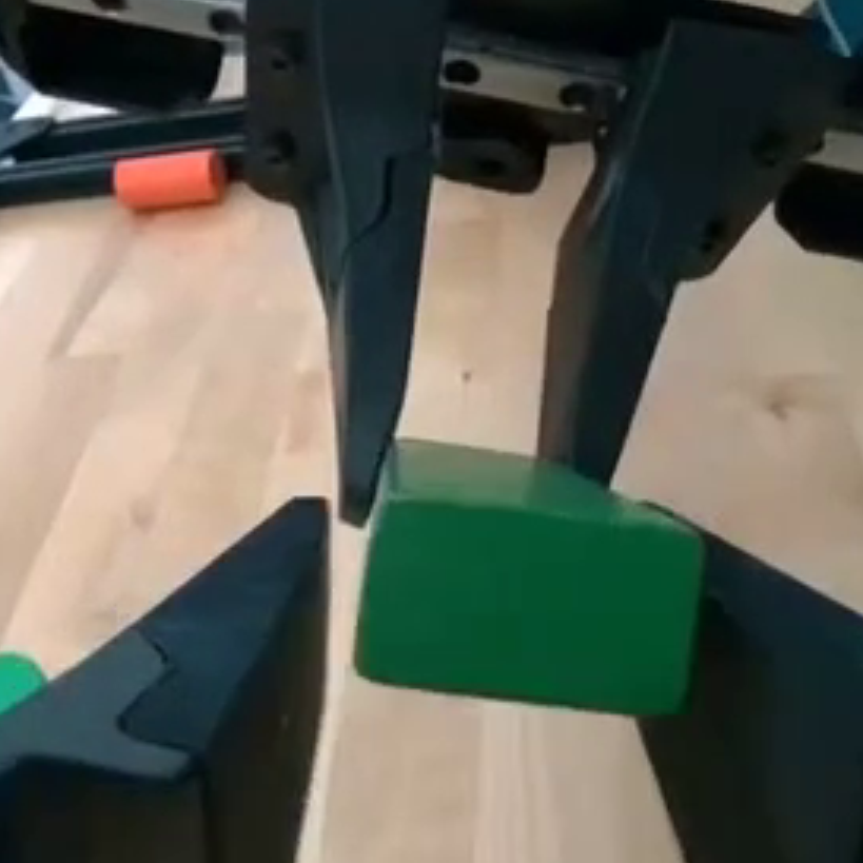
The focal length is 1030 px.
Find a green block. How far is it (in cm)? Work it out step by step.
Position in the image: (529, 573)
Edge pixels: (367, 557), (695, 604)
Apparent size = √((695 - 367)² + (604 - 557)²) = 331 px
Actual size ≈ 2.7 cm
Distance = focal length × actual size / apparent size = 1030 × 2.7 / 331 = 8.4 cm
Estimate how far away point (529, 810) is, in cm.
30.9
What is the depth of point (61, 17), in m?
0.191
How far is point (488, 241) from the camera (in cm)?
53.1
